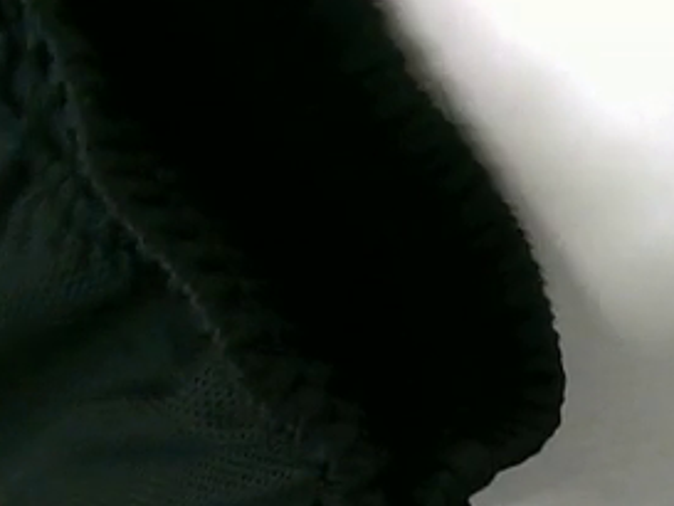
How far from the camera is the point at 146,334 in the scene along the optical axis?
0.171m

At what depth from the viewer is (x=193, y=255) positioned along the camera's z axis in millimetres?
137

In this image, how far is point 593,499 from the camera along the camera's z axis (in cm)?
15.0

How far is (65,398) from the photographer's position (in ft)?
0.615

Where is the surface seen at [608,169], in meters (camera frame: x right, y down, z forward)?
(0.035, -0.011, 0.125)

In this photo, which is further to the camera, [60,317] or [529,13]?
[60,317]

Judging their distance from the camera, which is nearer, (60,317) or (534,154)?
(534,154)

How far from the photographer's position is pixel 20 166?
166 mm

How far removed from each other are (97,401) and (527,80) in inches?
4.04

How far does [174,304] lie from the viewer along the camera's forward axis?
164 millimetres

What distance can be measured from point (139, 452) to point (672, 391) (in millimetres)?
98

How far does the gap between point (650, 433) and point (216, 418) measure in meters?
0.073

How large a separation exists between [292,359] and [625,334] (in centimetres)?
4.7

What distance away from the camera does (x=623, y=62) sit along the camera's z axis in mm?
118

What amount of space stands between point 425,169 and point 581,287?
27 millimetres

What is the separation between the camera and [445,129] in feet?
0.434

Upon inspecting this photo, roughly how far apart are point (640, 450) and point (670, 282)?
0.098 feet

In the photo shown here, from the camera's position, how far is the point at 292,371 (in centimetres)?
13.1

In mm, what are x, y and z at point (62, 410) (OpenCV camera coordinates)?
(-52, 31, 189)

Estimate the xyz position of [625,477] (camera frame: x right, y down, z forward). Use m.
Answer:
(0.045, 0.035, 0.145)
